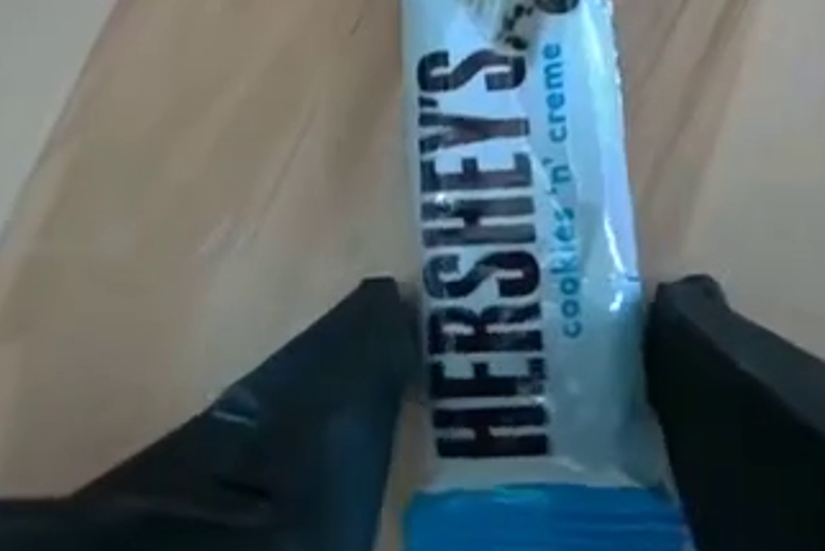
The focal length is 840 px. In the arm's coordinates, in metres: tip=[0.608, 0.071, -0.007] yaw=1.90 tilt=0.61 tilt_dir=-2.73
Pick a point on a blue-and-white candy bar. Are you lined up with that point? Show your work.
Blue-and-white candy bar: at (523, 216)
Spot straight below the gripper: (540, 325)
Offset right in the picture ≈ -0.003 m
Offset up in the picture ≈ 0.010 m
Picture right, in the arm's axes = (cos(yaw), sin(yaw)) = (cos(1.90), sin(1.90)) = (-0.323, 0.946)
Picture up, in the arm's axes = (-sin(yaw), cos(yaw)) = (-0.946, -0.323)
Move = offset right · picture right + offset up · picture up = -0.003 · (-0.323, 0.946) + 0.010 · (-0.946, -0.323) = (-0.008, -0.006) m
Target = tip + move = (0.608, 0.071) + (-0.008, -0.006) = (0.600, 0.065) m
Length of the move = √((-0.008)² + (-0.006)²) = 0.010 m
Lined up (within 0.02 m)? 0.010 < 0.02, so yes
